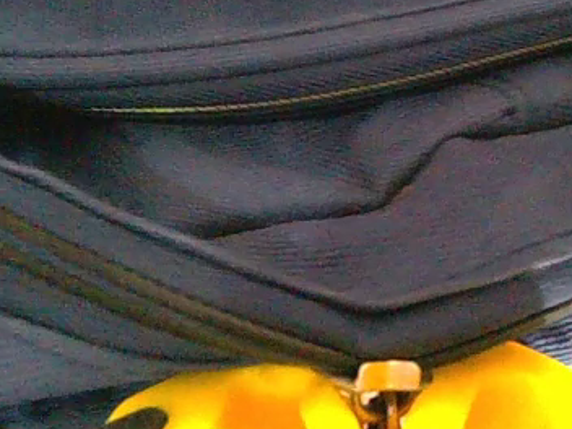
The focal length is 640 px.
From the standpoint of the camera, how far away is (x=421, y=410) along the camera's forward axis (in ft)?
0.22

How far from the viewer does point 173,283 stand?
0.266 feet

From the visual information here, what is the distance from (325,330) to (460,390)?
0.72 inches

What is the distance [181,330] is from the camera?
0.278 feet

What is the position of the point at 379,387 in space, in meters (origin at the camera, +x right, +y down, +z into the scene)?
(0.010, 0.019, 0.070)

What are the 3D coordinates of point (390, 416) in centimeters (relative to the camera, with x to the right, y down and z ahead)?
(1.1, 2.2, 7.0)

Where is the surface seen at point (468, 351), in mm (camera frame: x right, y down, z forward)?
(21, 16, 74)

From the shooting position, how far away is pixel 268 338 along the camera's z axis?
0.267 ft

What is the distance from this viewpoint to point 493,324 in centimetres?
7.7

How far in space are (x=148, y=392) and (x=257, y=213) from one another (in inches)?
1.27

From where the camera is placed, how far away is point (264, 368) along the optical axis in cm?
7.6

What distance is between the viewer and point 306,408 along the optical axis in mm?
71

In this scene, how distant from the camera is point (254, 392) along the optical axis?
0.245 feet

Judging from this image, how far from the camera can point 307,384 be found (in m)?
0.07
